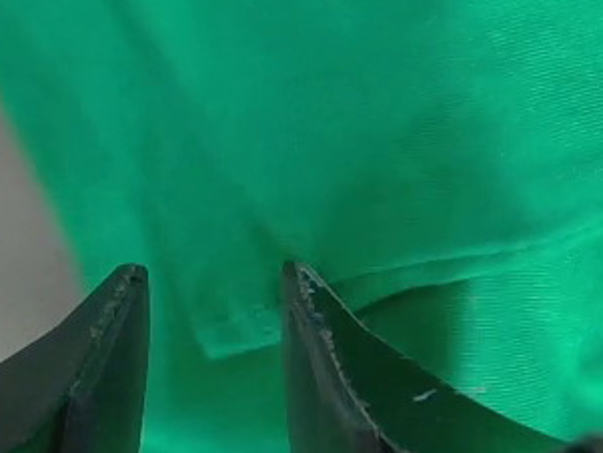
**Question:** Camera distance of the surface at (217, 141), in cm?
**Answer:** 14.7 cm

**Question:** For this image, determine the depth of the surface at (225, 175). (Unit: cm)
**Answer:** 15.0 cm

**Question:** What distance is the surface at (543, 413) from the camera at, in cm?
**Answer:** 16.9 cm

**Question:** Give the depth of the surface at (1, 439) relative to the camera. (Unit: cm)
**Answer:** 6.8 cm

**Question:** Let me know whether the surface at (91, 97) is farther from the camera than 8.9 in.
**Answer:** Nope

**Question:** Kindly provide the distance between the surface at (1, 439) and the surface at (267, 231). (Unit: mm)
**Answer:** 90 mm

